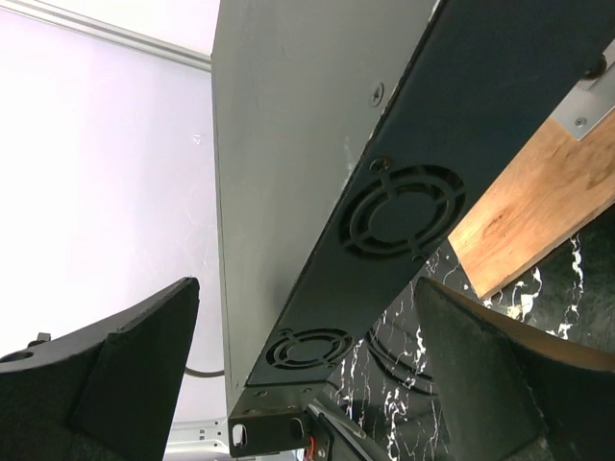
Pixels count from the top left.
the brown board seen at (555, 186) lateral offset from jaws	Right by 0.232 meters.
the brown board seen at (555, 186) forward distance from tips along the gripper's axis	0.177 meters.
